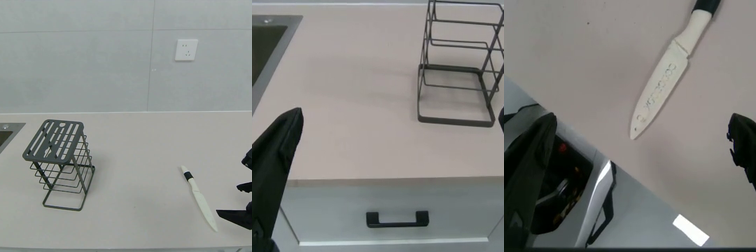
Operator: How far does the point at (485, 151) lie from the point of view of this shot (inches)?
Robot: 13.1 in
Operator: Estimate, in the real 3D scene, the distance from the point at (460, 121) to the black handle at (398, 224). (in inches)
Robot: 7.3 in
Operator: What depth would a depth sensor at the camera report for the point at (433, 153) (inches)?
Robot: 13.0 in
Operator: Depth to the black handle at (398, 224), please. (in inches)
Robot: 15.7 in
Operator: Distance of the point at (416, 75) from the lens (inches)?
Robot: 18.1 in
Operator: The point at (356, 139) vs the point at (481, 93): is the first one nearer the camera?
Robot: Yes
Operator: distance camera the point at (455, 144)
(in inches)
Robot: 13.4 in
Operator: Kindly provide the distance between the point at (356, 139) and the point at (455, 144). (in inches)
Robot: 5.1 in
